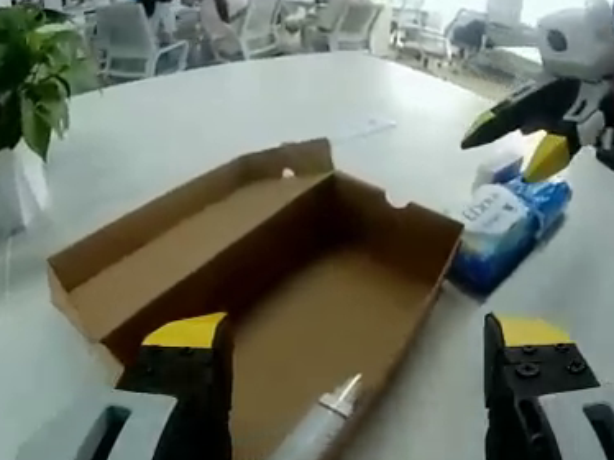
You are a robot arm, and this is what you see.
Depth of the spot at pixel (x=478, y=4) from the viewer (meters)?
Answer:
3.732
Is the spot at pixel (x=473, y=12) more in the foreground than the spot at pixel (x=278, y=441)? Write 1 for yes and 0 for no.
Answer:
0
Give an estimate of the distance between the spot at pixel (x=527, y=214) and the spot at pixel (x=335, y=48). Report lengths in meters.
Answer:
2.795
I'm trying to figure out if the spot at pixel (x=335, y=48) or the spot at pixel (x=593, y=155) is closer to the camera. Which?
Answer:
spot at pixel (x=593, y=155)
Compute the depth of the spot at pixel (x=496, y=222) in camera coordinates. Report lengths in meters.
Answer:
0.343
